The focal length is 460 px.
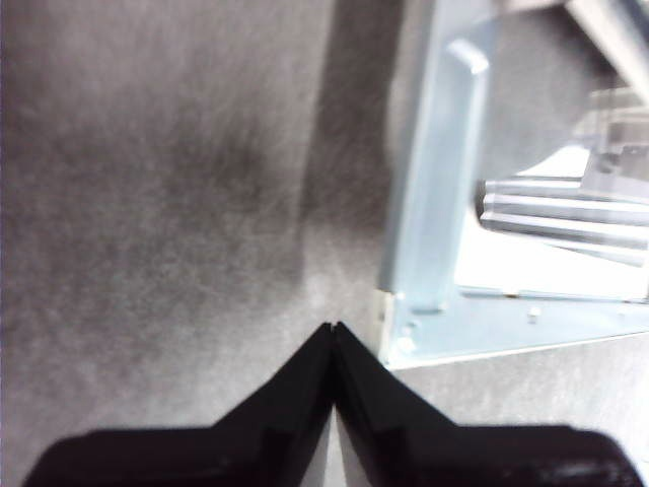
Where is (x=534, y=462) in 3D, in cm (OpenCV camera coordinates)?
(2.3, 2.4, 5.2)

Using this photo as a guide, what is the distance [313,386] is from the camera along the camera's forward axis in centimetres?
9.3

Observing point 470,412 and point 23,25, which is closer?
point 23,25

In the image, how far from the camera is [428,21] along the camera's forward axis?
0.129 metres

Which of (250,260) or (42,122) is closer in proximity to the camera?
(42,122)

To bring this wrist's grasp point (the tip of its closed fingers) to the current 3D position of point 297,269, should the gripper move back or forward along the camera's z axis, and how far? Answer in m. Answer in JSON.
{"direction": "forward", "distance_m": 0.027}

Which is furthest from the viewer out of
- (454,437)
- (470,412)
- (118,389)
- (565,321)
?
(470,412)

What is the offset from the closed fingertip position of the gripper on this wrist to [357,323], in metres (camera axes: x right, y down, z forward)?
(0.009, 0.000, 0.051)

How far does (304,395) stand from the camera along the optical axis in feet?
0.295

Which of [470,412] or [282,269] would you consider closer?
[282,269]

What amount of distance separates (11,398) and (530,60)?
252 millimetres

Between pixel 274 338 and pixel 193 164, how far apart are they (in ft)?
0.198

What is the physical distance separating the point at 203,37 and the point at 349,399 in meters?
0.096

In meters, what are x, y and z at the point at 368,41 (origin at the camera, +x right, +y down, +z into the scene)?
(0.012, -0.069, 0.158)

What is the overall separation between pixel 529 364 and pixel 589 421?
0.558ft

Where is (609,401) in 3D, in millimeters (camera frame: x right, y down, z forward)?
(266, 151, 443)

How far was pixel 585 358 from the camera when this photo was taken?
371mm

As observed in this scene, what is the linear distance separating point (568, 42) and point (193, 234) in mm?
246

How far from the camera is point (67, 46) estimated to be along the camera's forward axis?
0.099m

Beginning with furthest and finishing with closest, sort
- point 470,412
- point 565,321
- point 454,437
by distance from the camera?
point 470,412, point 565,321, point 454,437

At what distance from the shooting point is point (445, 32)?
13.1cm

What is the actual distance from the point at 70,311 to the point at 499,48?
8.02 inches

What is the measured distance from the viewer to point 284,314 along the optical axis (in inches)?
5.88

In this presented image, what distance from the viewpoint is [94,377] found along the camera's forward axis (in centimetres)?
11.2

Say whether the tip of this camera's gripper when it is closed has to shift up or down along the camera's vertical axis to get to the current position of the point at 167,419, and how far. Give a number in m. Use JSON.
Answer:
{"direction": "down", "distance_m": 0.018}

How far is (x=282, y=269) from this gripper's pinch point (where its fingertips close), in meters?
0.036

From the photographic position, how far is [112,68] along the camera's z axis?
0.346 feet
